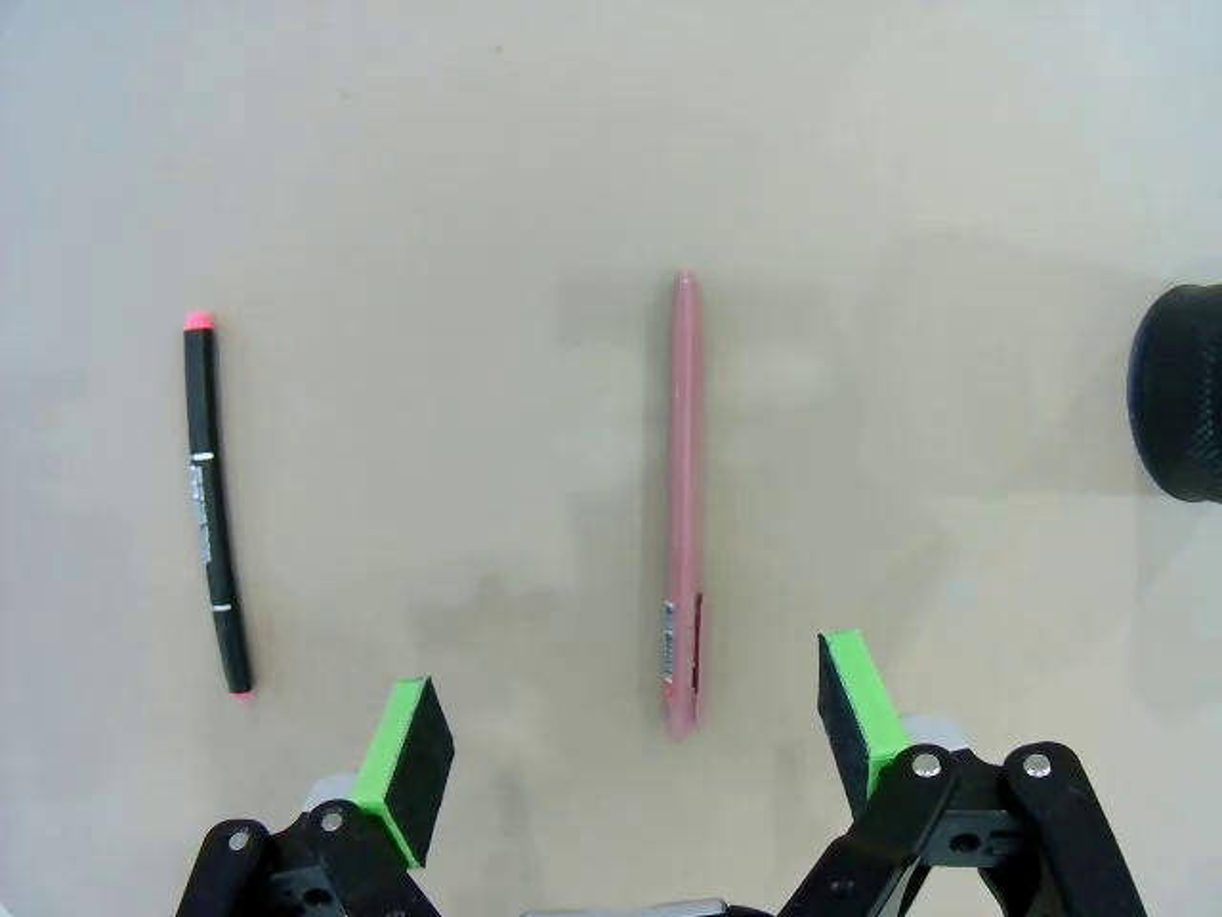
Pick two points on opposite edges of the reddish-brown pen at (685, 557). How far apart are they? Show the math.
Actual size ~ 14.3 cm
Edges: (681, 734), (692, 276)
Size in the image = sqrt((692 - 681)**2 + (734 - 276)**2) = 458 px
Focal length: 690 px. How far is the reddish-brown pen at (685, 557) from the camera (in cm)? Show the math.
Distance from the camera = focal length * actual size / size in the image = 690 * 14.3 / 458 = 21.5 cm
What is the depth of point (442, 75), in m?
0.197
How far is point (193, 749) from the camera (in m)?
0.228
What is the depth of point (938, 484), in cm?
20.5
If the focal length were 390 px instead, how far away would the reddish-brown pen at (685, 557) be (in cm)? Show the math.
Distance from the camera = focal length * actual size / size in the image = 390 * 14.3 / 458 = 12.2 cm
